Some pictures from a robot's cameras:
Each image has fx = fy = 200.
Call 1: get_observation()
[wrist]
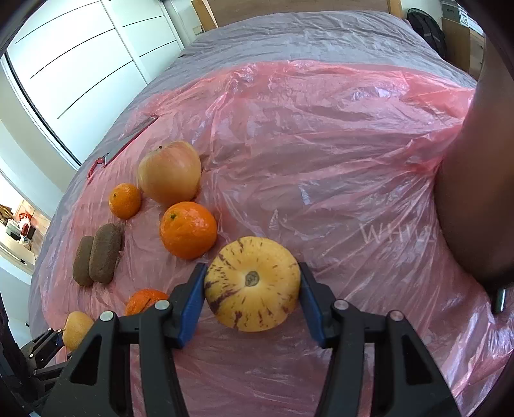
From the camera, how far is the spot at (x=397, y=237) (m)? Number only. 0.106
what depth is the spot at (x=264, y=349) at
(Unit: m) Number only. 0.097
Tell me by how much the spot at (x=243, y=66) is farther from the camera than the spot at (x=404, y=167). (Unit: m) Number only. 0.147
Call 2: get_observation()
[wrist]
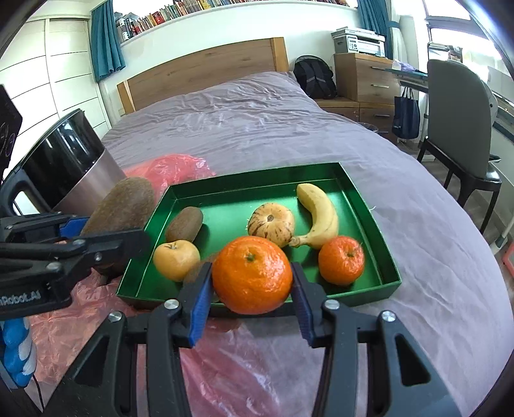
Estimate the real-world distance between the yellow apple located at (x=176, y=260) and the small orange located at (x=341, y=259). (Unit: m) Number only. 0.164
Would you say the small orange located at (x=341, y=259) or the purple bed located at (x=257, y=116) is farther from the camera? purple bed
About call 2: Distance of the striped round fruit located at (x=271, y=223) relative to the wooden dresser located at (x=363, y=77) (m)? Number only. 1.593
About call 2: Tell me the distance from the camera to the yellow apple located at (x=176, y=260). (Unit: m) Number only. 0.194
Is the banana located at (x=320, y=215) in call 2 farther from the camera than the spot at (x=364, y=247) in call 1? Yes.
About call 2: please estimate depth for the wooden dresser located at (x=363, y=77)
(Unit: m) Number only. 1.048
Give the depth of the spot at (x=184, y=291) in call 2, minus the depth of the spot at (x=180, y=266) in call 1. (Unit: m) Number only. -0.061
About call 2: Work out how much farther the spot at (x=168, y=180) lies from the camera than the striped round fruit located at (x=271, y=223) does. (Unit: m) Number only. 0.138
